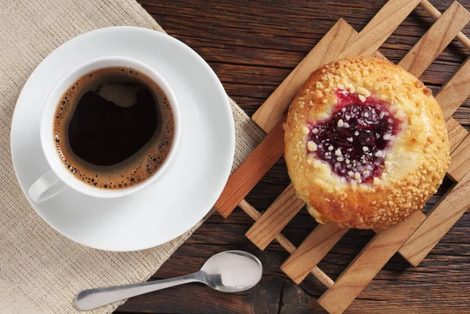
straight-line distance the white coffee cup seen at (x=48, y=144) to the black coffee seen at (x=114, y=128) = 44 mm
the black coffee real width = 76 mm
max dimension of the spoon handle seen at (x=128, y=291) = 90 mm
the white coffee cup_width = 82 mm
the white saucer width, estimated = 143 mm
